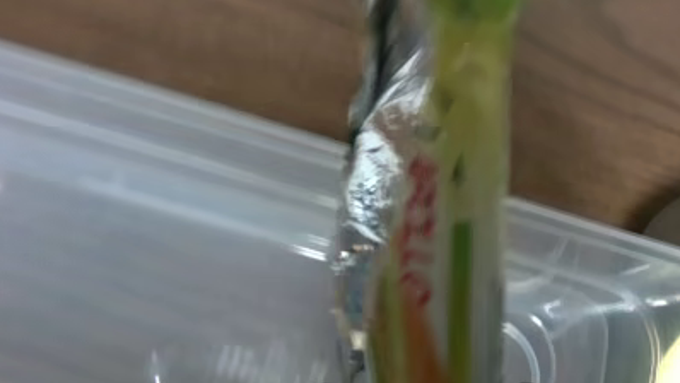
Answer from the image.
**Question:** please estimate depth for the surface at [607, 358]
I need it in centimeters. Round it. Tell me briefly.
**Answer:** Roughly 21 centimetres.

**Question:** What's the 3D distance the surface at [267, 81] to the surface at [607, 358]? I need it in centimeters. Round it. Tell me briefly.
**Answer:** About 18 centimetres.

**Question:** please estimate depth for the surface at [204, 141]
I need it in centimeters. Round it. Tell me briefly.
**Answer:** Depth: 24 centimetres.

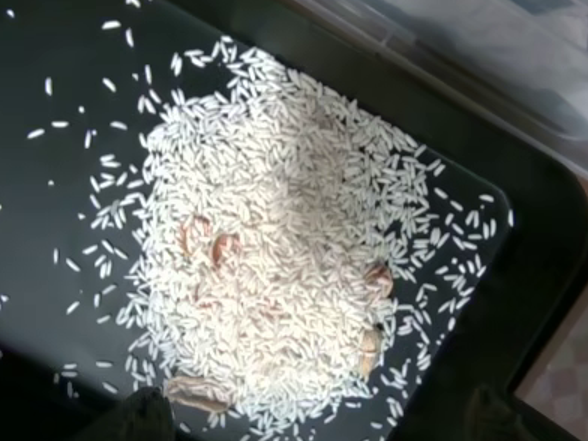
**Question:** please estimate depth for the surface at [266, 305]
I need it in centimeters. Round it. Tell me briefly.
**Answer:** Roughly 20 centimetres.

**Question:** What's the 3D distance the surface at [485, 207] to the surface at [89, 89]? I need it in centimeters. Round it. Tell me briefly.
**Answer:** About 17 centimetres.

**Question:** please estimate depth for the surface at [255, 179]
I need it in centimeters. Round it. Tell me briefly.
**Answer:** Depth: 20 centimetres.

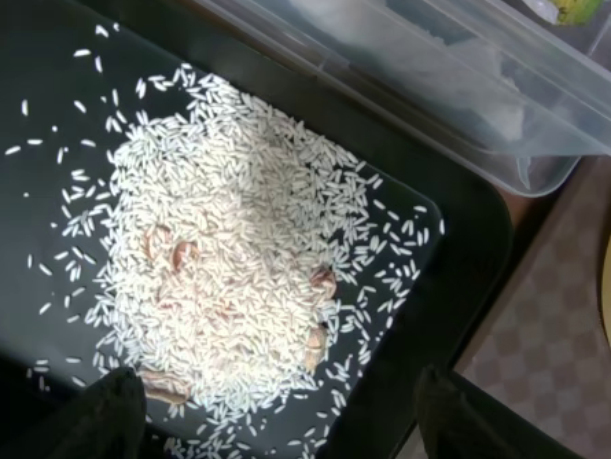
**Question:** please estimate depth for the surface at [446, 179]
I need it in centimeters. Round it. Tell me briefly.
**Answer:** Roughly 20 centimetres.

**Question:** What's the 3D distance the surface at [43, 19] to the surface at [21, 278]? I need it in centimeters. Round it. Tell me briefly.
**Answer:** About 11 centimetres.

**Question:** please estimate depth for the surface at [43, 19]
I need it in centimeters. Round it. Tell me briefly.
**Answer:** Depth: 18 centimetres.

